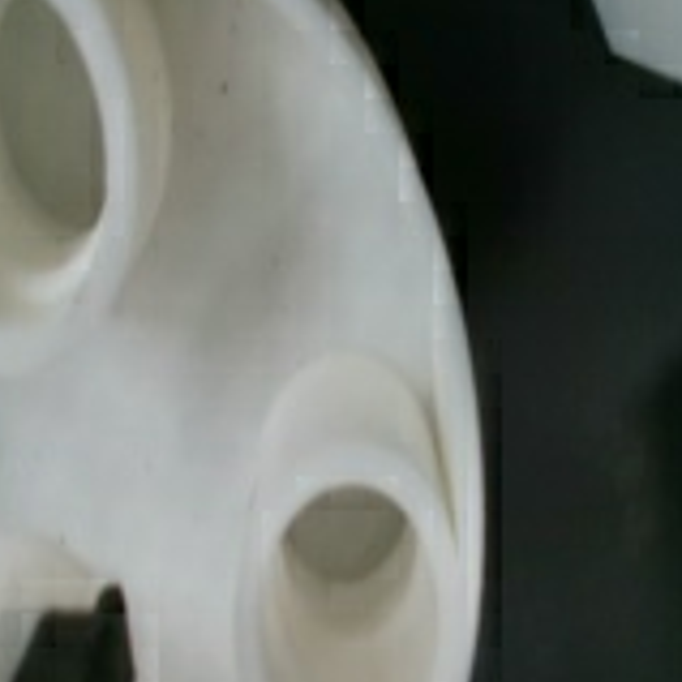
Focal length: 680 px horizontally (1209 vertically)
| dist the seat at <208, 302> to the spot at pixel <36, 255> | 0.024 metres |
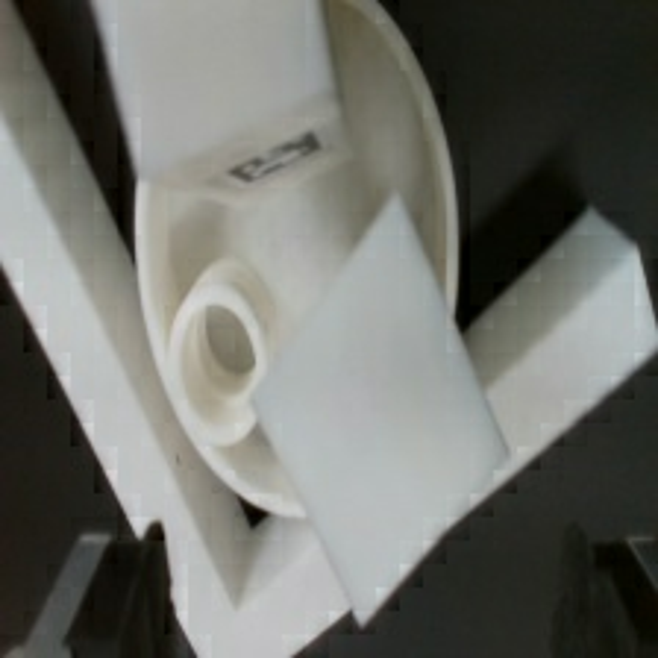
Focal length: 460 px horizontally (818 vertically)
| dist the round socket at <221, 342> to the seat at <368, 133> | 0.072 metres |
